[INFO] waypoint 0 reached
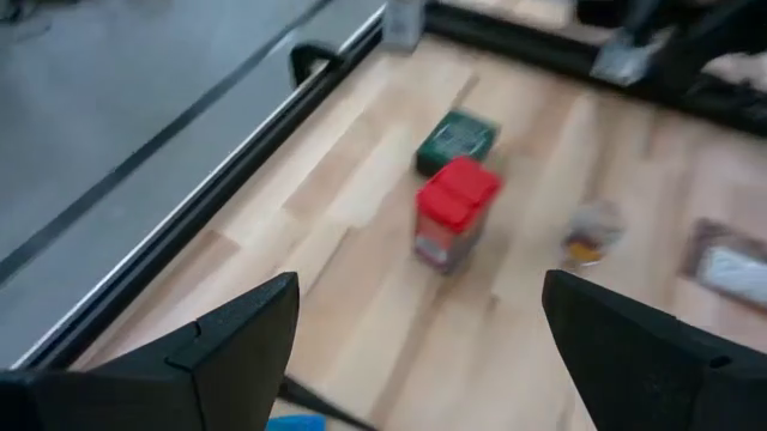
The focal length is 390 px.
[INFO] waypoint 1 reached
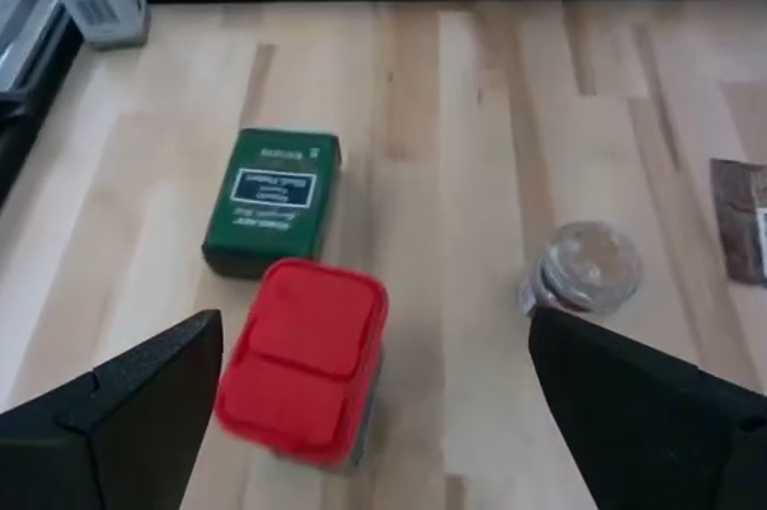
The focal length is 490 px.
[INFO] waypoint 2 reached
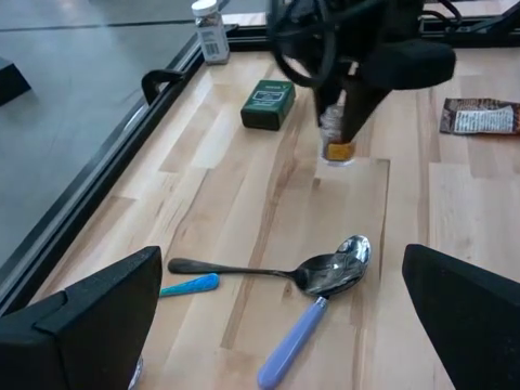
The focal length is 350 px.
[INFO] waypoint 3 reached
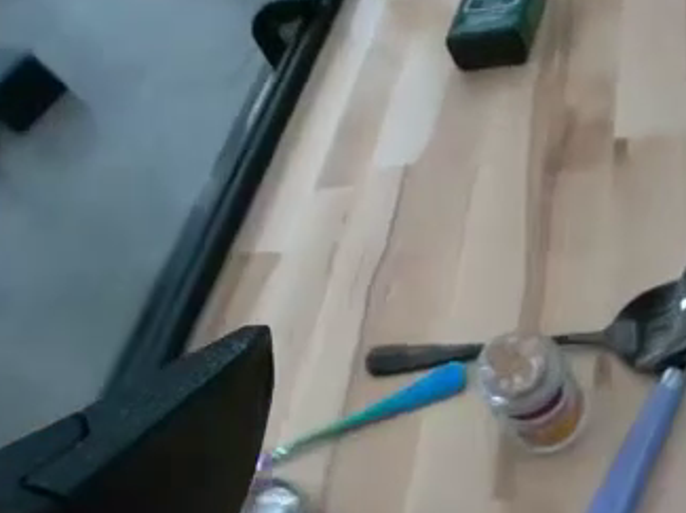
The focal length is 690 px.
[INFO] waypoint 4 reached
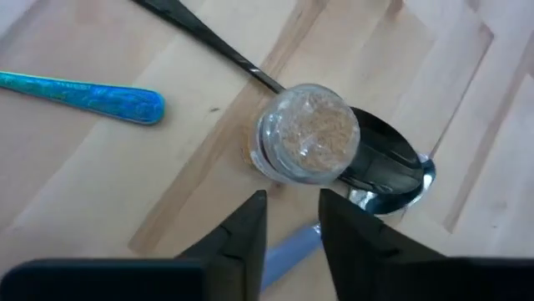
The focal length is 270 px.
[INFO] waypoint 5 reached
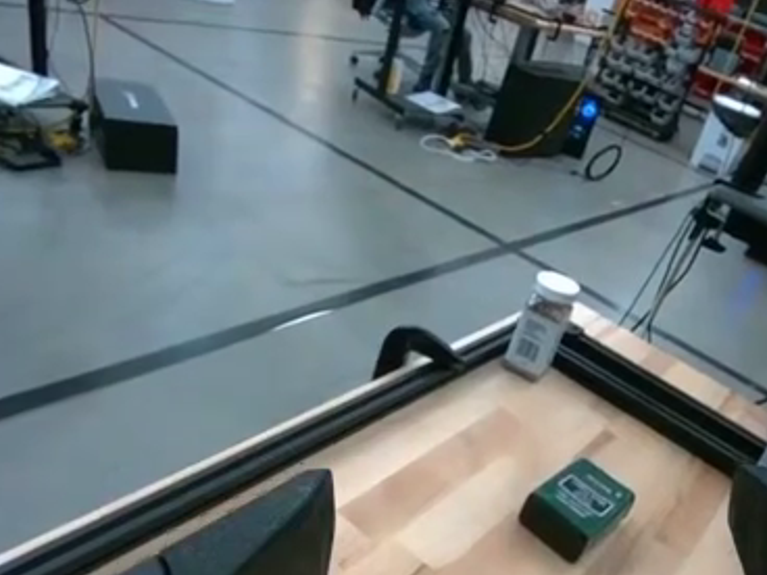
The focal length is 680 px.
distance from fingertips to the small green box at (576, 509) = 0.424 meters.
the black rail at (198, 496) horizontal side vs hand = Left.
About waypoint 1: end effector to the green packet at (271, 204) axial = 0.149 meters.
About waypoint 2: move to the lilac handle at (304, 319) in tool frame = 0.037 meters right, 0.153 meters down, 0.162 meters forward.
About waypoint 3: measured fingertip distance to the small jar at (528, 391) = 0.182 meters.
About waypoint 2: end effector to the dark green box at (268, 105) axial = 0.419 meters.
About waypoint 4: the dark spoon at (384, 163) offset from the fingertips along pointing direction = 0.042 meters.
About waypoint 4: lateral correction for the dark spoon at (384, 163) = Right.
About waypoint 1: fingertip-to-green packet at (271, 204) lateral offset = 0.043 meters left.
